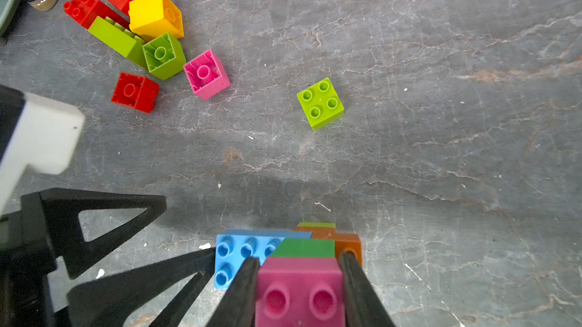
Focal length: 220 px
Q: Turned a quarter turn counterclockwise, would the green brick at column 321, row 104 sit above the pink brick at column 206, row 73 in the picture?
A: yes
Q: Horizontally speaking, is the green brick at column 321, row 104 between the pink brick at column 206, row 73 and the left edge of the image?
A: no
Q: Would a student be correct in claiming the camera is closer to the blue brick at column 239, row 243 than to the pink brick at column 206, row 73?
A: yes
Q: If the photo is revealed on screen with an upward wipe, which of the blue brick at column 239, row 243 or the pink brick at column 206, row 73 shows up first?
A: the blue brick
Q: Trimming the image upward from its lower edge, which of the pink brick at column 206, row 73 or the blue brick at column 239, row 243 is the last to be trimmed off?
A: the pink brick
